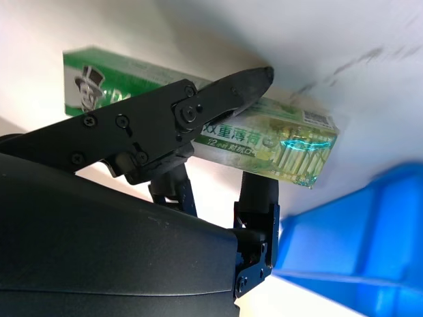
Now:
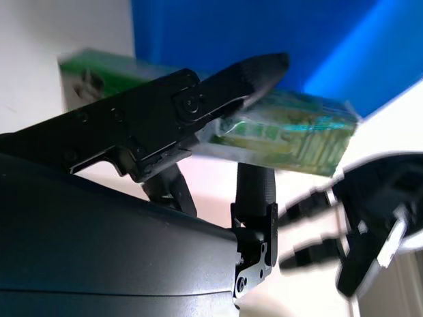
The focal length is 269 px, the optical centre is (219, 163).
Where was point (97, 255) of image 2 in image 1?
on the gripper
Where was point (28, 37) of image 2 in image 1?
[229, 186]
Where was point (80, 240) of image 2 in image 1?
on the gripper
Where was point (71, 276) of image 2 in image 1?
on the gripper
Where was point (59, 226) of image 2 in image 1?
on the gripper
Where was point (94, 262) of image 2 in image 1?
on the gripper
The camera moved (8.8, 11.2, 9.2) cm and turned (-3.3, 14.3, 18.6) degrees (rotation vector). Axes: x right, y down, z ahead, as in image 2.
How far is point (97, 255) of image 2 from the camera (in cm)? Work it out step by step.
Same point in image 1: it moves with the camera, so can't triangulate
Depth by eye ≈ 5.8 cm
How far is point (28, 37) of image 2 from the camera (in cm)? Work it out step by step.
Same point in image 1: (229, 186)
Lens distortion: small
Corrected for the turn = (229, 186) rotated by (3.3, -14.3, -18.6) degrees = (167, 177)
Parallax in y = 177 - 37 = 140 px
Pixels from centre = 177 - 163 = 14 px
Depth = (focal length * move down - pixels from centre * move ahead) / parallax = (269 * 11.2 - 14 * 9.2) / 140 = (3012.8 - 128.8) / 140 = 2884 / 140 = 20.6 cm
